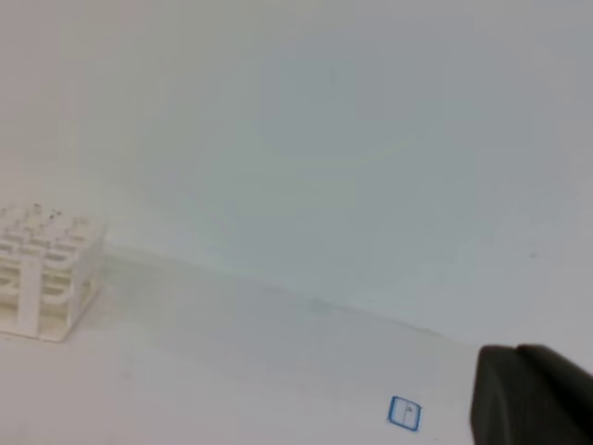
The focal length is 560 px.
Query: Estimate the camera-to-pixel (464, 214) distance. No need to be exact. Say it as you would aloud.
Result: five hundred eighty-three millimetres
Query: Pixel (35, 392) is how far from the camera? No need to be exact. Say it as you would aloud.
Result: three hundred ninety-nine millimetres
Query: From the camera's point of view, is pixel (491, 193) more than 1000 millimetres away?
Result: no
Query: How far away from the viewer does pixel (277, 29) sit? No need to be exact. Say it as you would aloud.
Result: five hundred seven millimetres
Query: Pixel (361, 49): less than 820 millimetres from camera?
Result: yes
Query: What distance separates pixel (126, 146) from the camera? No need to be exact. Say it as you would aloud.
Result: five hundred sixty millimetres
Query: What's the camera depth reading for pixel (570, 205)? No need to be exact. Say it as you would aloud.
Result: five hundred seventy-three millimetres
